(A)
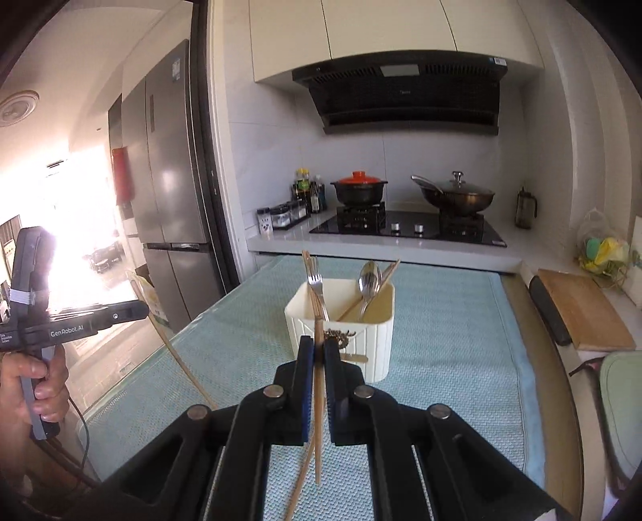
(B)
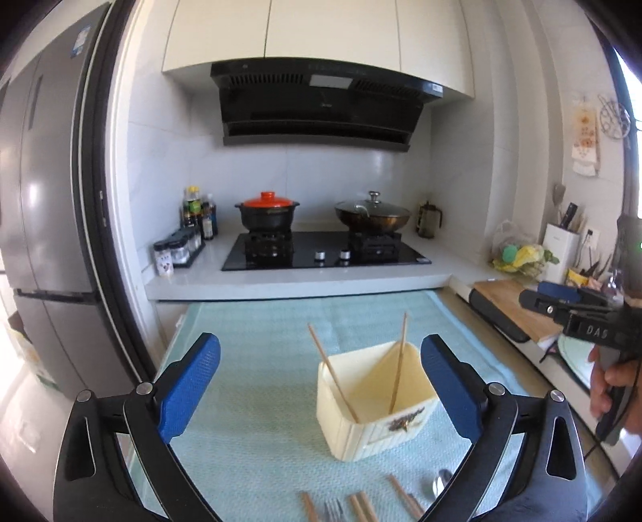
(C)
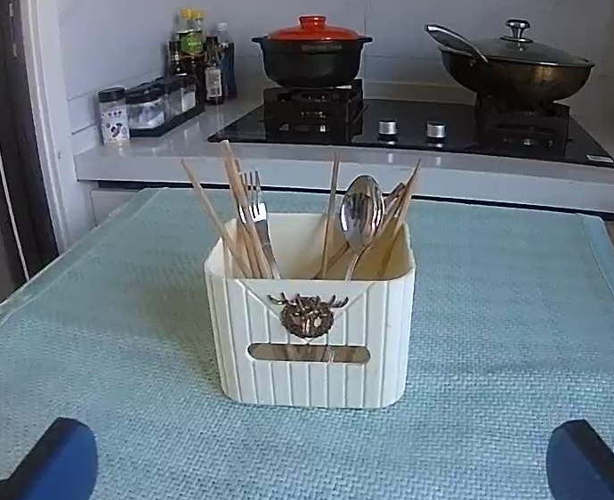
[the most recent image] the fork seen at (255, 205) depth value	50 cm
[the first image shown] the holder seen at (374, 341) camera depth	32 cm
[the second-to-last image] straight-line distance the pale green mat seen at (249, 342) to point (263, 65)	84 cm
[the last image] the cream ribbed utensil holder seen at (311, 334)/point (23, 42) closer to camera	The cream ribbed utensil holder seen at (311, 334)
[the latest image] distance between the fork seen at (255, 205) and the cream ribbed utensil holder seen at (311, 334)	15 cm
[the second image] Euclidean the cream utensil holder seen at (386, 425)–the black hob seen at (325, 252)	70 cm
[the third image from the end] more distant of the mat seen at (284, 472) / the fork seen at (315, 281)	The fork
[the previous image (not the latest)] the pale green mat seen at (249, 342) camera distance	53 cm
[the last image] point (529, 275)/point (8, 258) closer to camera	Point (529, 275)
